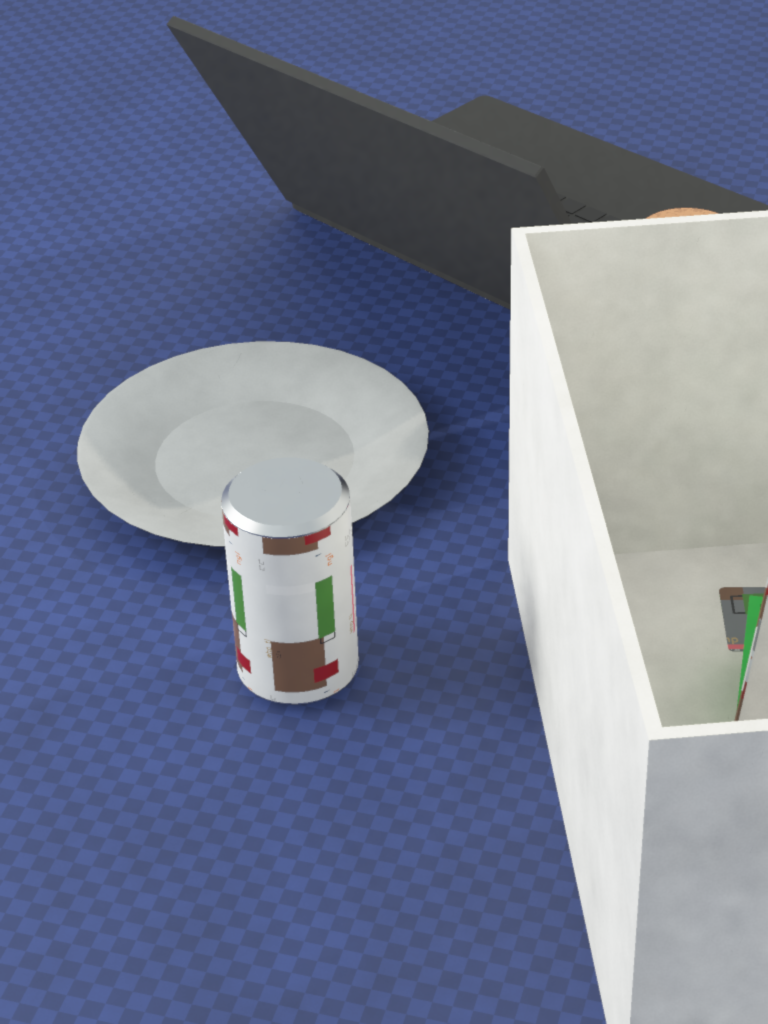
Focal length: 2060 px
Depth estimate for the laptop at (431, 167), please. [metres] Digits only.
1.28
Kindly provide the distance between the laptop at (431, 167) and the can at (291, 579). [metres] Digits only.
0.35
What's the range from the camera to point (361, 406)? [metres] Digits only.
1.31
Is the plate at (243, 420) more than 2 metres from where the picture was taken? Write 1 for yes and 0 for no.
0
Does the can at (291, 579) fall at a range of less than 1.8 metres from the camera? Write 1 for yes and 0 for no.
1
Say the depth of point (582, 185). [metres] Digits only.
1.52
